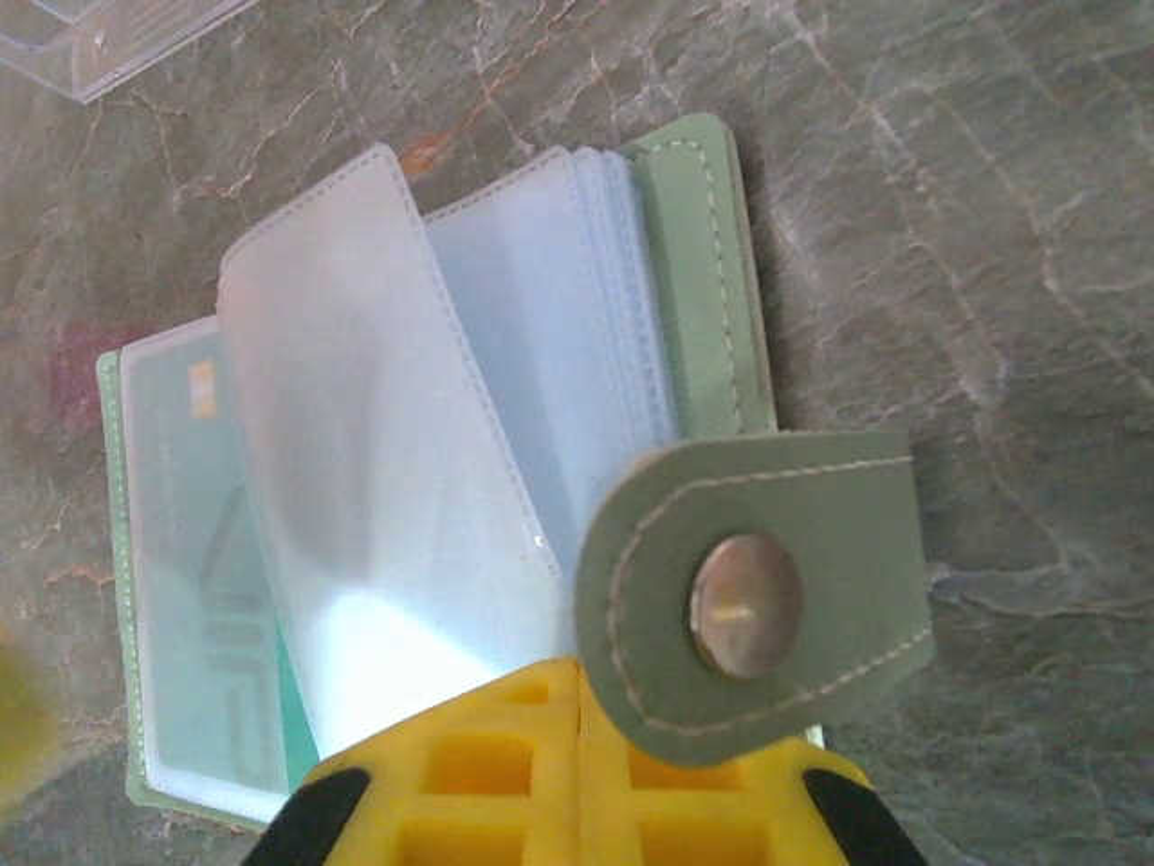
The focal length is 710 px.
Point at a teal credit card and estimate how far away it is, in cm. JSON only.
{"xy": [222, 740], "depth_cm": 13.8}
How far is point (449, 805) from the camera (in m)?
0.060
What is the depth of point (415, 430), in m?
0.097
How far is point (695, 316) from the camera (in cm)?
9.1
